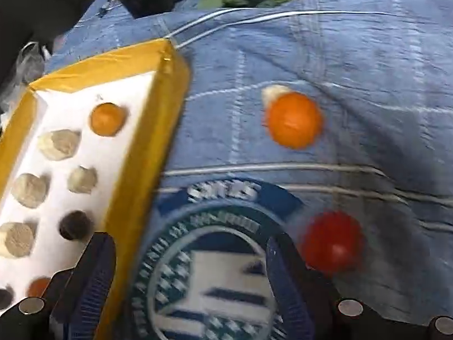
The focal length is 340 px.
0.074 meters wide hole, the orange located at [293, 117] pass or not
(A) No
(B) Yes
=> B
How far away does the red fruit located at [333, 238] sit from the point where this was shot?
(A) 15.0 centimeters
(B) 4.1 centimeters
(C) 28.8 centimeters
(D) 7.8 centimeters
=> A
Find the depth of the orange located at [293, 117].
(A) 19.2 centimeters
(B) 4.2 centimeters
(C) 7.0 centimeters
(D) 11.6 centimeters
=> A
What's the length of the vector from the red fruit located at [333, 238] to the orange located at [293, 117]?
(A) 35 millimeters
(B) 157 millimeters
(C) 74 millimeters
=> C
